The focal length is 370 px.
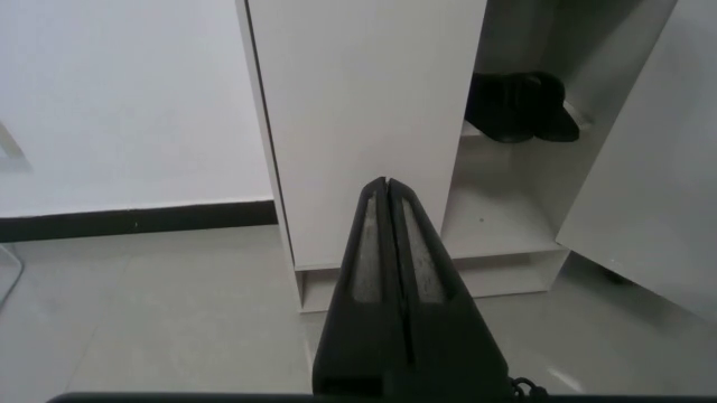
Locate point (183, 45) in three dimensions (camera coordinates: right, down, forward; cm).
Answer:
(-26.2, -24.2, 55.8)

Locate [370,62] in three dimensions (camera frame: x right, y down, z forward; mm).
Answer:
(13, -141, 364)

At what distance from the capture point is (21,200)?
2.305 ft

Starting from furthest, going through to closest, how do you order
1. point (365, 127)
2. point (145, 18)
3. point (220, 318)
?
point (220, 318) → point (145, 18) → point (365, 127)

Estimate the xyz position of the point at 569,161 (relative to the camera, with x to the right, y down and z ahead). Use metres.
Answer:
(0.322, -0.066, 0.557)

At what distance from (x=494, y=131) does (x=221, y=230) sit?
57.5 cm

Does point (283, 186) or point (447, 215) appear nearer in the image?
point (283, 186)

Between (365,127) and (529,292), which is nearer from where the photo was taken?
(365,127)

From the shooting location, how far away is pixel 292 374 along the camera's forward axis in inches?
22.51

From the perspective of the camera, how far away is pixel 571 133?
47.0 cm

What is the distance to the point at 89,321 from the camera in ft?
2.075

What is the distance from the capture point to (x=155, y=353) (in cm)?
59.3

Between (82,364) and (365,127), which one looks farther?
(82,364)

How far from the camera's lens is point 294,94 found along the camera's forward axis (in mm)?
376

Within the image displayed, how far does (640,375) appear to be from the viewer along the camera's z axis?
570 millimetres

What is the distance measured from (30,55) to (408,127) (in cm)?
57.2

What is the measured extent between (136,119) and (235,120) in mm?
164

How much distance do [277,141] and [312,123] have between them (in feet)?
0.144

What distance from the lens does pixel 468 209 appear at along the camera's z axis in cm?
65.1

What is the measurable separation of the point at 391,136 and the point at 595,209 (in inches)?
12.59

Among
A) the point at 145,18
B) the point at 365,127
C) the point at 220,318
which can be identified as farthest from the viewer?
the point at 220,318

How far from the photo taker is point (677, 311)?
25.41 inches

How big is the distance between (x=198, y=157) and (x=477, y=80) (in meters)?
0.500
